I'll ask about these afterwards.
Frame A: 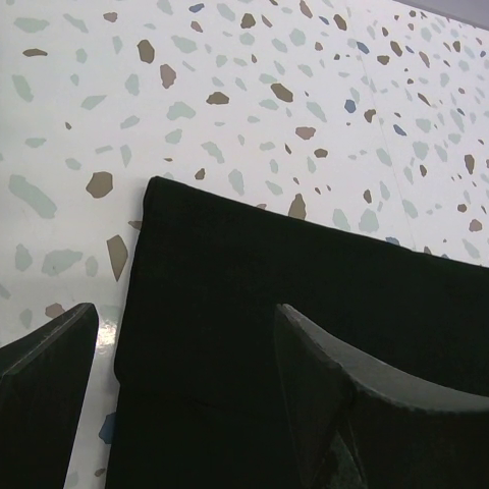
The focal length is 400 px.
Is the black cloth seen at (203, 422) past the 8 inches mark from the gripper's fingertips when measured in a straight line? no
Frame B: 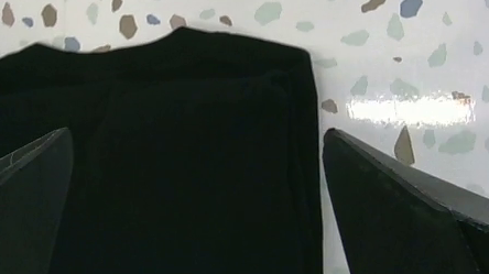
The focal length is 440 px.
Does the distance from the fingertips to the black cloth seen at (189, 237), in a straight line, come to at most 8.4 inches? yes
